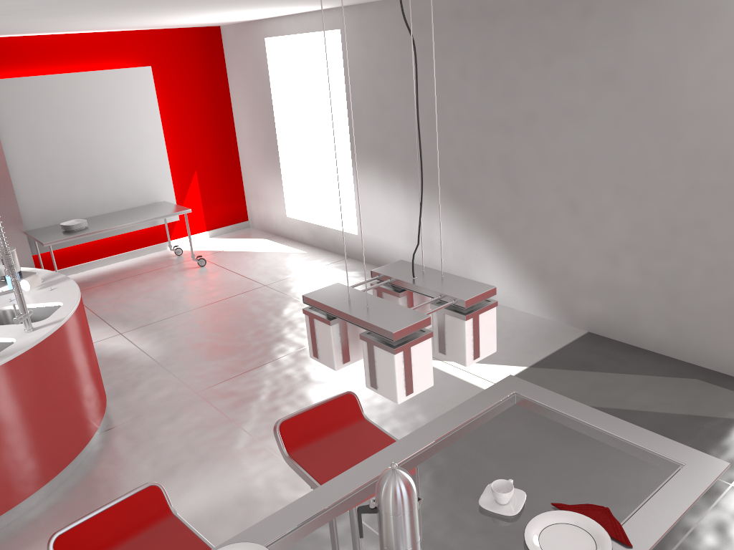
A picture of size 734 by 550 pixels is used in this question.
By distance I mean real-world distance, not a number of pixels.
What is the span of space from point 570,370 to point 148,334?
354 centimetres

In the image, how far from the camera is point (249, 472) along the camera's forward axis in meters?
3.63

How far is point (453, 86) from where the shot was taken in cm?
532

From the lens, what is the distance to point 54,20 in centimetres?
489

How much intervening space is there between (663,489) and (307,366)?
3264 millimetres

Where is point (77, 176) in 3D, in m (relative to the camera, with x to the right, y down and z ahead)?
(-3.16, -1.07, 6.92)

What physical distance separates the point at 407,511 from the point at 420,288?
1.81 feet

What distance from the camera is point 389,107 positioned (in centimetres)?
598

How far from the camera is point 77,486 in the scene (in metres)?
3.63

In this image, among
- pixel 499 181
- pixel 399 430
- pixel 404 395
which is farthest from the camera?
pixel 499 181

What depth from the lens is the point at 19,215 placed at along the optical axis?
21.6ft

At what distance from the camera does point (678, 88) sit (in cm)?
395

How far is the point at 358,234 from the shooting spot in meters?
6.92

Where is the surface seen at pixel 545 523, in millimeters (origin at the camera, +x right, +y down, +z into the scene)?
(475, 662, 1689)

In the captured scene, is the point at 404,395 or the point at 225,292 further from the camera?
the point at 225,292

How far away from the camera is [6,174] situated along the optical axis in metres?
6.42

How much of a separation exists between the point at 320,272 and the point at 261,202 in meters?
2.03

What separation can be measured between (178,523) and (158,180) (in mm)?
5961

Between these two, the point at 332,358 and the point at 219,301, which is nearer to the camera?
the point at 332,358

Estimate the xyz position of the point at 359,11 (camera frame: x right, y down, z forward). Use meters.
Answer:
(-0.07, -2.46, 5.94)

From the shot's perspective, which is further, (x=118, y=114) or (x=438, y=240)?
(x=118, y=114)

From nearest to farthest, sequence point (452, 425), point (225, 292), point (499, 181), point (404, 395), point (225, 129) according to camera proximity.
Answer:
1. point (404, 395)
2. point (452, 425)
3. point (499, 181)
4. point (225, 292)
5. point (225, 129)

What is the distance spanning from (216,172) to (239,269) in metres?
1.85
